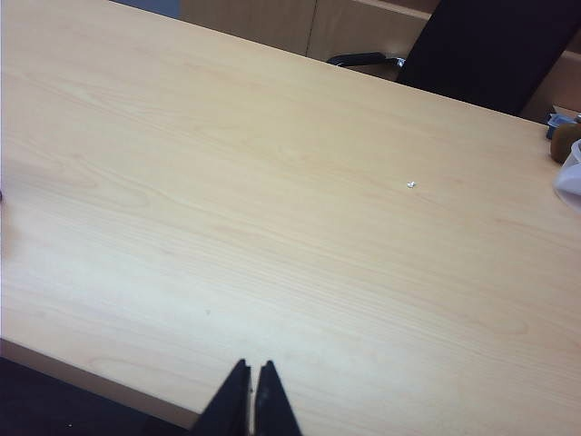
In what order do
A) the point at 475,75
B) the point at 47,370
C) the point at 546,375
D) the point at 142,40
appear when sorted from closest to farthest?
the point at 47,370 → the point at 546,375 → the point at 142,40 → the point at 475,75

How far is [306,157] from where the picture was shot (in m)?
0.62

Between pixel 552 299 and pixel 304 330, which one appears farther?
pixel 552 299

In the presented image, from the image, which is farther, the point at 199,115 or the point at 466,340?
the point at 199,115

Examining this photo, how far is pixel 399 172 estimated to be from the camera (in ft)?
2.12

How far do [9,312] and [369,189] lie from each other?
44.0 centimetres

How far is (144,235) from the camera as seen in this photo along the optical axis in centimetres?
43.9

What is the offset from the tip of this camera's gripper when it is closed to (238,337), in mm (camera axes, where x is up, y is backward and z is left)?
(-71, -273, 42)

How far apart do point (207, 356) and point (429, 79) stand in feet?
4.21

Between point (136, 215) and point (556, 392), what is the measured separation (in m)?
0.46

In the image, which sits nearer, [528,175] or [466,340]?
[466,340]

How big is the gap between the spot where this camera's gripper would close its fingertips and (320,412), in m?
0.27

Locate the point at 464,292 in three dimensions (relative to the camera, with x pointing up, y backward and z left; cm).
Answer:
(-8.6, -46.9, -19.1)

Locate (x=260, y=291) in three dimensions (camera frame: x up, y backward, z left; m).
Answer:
(-0.075, -0.413, 0.035)

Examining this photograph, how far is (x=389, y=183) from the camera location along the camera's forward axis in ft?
2.01

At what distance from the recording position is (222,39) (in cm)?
93.3

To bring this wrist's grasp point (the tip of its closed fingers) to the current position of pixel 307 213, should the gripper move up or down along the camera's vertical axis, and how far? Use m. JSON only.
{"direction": "up", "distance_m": 0.041}

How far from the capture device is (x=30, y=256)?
1.285 feet

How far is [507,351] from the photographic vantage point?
417 mm

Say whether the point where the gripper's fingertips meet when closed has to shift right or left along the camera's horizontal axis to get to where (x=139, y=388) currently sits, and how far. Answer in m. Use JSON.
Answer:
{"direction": "left", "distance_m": 0.111}

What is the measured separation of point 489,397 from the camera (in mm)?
374

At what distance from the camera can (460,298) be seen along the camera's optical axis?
1.514 ft

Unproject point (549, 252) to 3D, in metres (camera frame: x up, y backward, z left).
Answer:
(-0.049, -0.560, -0.343)

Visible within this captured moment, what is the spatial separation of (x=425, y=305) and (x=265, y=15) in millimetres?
1421

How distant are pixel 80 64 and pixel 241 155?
35.4cm

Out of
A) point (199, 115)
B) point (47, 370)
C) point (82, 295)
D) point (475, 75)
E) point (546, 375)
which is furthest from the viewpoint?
point (475, 75)

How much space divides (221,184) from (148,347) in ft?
0.79
